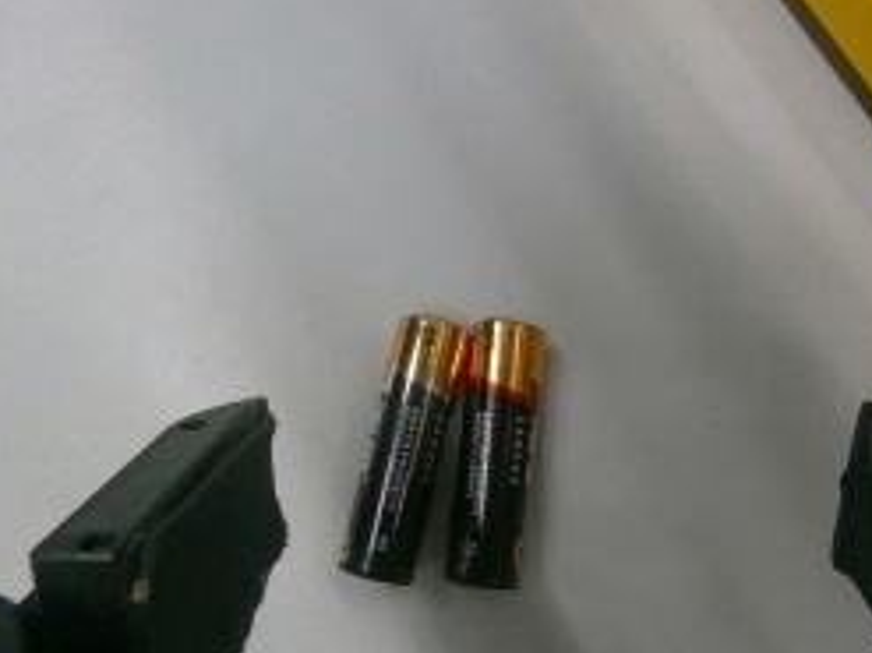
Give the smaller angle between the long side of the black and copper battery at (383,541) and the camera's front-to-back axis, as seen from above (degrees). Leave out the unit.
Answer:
15
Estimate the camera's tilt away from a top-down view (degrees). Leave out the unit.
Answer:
15
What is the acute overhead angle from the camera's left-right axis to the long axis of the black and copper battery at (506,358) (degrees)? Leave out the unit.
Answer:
82
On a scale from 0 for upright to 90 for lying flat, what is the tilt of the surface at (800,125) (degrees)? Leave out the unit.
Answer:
90
